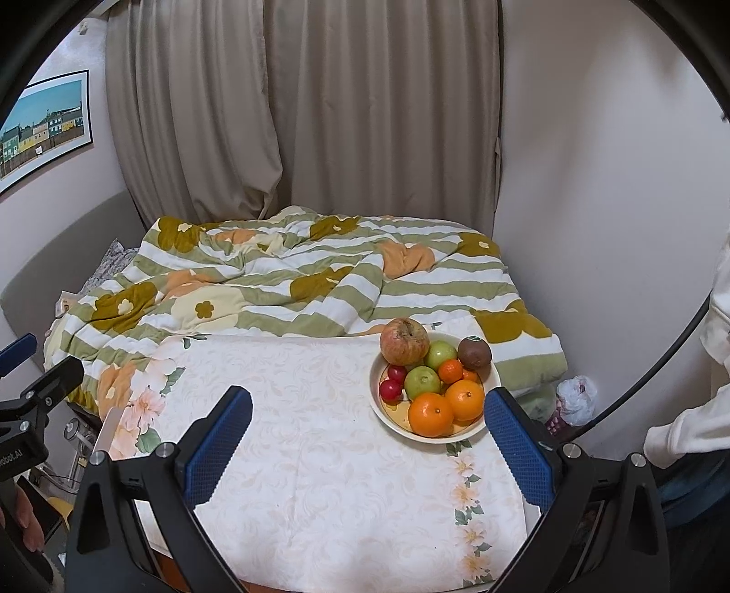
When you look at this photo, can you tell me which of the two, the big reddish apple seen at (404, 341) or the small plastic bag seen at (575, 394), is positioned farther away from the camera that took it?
small plastic bag
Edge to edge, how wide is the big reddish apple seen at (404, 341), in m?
0.070
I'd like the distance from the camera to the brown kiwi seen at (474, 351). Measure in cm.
37.6
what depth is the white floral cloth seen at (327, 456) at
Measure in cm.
33.4
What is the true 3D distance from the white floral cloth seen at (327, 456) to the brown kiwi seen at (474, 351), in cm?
24.9
